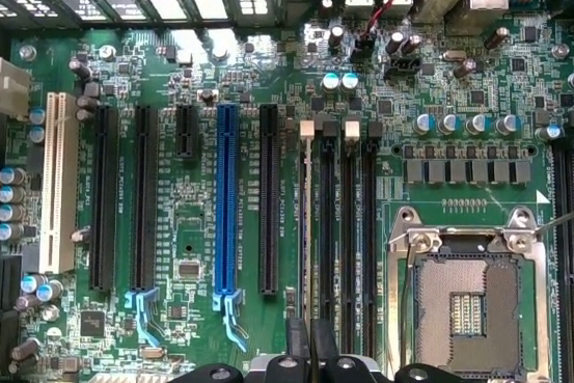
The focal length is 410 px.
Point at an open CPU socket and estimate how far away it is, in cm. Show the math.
Location: (464, 310)
Edges: (388, 305), (549, 306)
Span in the image = sqrt((549 - 388)**2 + (306 - 305)**2) = 161 px
True span ~ 7.7 cm
Distance = focal length * true span / span in the image = 410 * 7.7 / 161 = 19.6 cm
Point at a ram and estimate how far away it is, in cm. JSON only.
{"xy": [305, 237], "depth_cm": 19.9}
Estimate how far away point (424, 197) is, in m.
0.200
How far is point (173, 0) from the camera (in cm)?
18.7
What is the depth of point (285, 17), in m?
0.205
